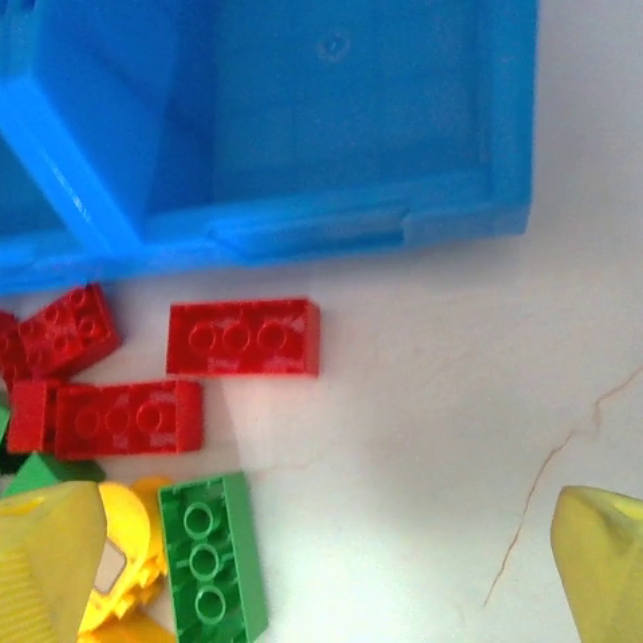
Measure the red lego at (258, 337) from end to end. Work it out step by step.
True span ≈ 6.5 cm
Opposite edges: (169, 337), (318, 337)
Span in pixels = 318 - 169 = 149 px
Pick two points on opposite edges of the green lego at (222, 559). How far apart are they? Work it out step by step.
True span ≈ 3.6 cm
Opposite edges: (169, 567), (258, 555)
Span in pixels = sqrt((258 - 169)^2 + (567 - 555)^2) = 90 px
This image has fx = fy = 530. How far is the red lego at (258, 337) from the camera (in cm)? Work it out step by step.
Depth = focal length * true span / span in pixels = 530 * 6.5 / 149 = 23.1 cm
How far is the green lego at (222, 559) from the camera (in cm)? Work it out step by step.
Depth = focal length * true span / span in pixels = 530 * 3.6 / 90 = 21.2 cm
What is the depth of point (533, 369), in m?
0.206
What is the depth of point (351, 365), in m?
0.227
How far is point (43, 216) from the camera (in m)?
0.287
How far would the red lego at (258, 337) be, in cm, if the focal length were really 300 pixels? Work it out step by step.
Depth = focal length * true span / span in pixels = 300 * 6.5 / 149 = 13.1 cm
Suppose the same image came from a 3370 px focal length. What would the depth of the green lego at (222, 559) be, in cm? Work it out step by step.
Depth = focal length * true span / span in pixels = 3370 * 3.6 / 90 = 134.8 cm
